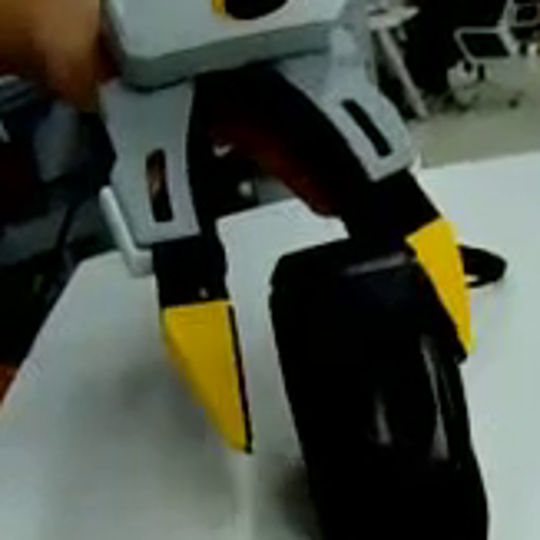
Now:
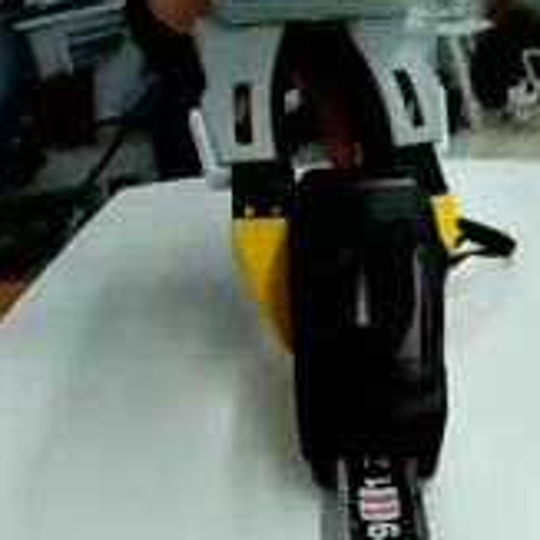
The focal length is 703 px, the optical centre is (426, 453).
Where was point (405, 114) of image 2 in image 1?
[368, 144]
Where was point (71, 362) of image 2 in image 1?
[58, 479]
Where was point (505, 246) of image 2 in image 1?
[496, 269]
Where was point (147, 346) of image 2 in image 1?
[136, 443]
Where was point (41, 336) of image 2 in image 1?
[24, 456]
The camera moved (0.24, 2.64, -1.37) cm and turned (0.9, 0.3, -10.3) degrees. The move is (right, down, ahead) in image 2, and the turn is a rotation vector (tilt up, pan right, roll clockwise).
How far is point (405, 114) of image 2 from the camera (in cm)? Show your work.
Same point in image 1: (368, 144)
Lens distortion: too large to triangulate
Estimated depth ≈ 26.3 cm
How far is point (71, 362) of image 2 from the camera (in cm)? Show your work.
Same point in image 1: (58, 479)
Lens distortion: too large to triangulate
Estimated depth ≈ 28.9 cm
